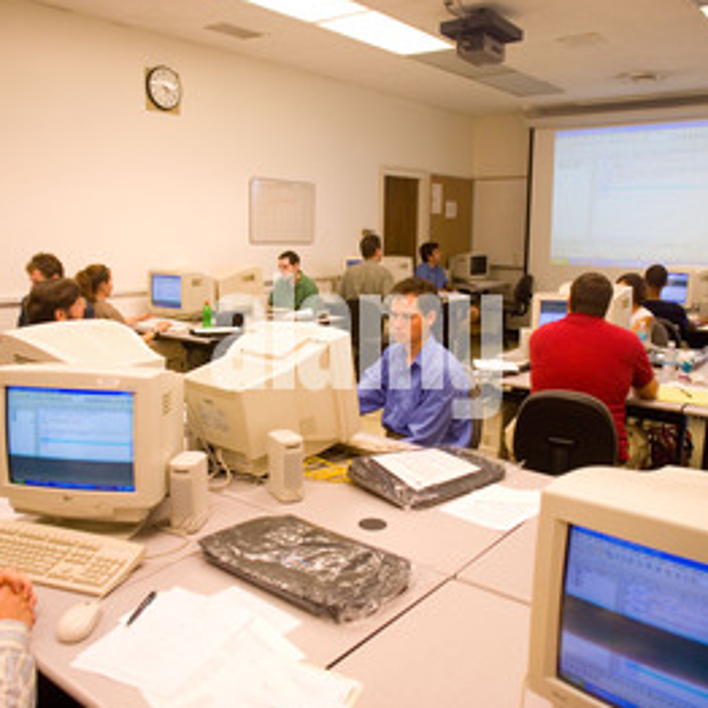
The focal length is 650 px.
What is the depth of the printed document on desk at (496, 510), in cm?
193.4
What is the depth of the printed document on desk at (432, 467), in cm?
210.2
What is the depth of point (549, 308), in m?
4.105
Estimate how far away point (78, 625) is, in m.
1.314
